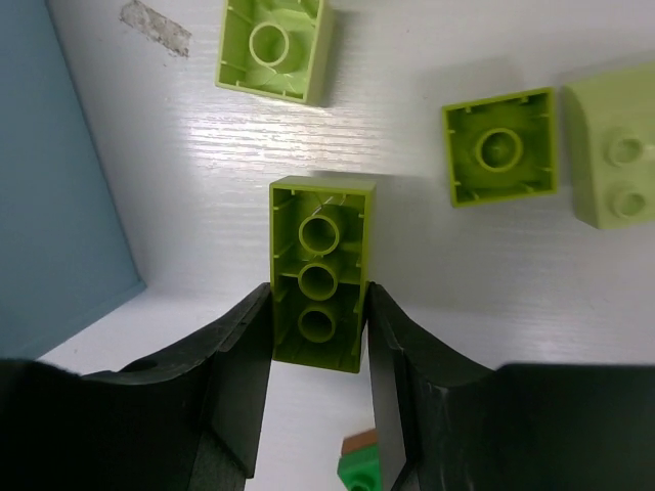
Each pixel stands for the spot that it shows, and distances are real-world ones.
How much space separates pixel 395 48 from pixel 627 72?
0.074 m

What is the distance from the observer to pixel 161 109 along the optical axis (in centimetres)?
16.0

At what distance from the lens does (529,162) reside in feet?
0.405

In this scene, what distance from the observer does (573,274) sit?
149 millimetres

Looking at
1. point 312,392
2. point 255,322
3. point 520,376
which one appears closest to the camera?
point 520,376

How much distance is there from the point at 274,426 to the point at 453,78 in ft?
0.553

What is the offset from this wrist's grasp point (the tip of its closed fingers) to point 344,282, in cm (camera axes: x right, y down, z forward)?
(0.9, -0.5, -0.9)

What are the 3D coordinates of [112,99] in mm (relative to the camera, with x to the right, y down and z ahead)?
(-92, -58, 162)

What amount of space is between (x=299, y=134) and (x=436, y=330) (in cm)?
9.5

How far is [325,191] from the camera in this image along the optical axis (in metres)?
0.125

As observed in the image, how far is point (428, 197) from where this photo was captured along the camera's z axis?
0.151 meters

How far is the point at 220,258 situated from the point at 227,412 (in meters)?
0.099

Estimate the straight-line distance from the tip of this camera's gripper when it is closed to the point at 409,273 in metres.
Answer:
0.037

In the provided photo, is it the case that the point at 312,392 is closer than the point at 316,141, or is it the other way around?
the point at 316,141

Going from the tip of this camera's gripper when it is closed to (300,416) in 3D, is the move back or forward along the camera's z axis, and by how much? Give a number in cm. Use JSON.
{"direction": "forward", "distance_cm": 3.7}

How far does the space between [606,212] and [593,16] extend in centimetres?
6.3

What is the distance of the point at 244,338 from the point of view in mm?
94

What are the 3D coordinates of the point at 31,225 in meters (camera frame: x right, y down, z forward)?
(-0.102, -0.006, 0.133)

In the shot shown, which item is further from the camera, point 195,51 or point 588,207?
point 195,51

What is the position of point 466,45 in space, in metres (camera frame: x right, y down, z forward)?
(0.044, -0.067, 0.135)

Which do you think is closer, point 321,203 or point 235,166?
point 321,203

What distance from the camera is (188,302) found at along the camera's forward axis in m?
0.181

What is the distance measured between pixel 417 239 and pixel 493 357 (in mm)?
58

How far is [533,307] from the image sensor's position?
0.154 metres

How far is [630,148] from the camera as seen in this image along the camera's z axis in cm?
11.7

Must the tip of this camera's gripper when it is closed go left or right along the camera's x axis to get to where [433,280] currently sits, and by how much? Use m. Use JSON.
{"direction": "right", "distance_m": 0.044}

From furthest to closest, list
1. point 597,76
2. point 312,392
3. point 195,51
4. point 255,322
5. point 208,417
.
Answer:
1. point 312,392
2. point 195,51
3. point 597,76
4. point 255,322
5. point 208,417
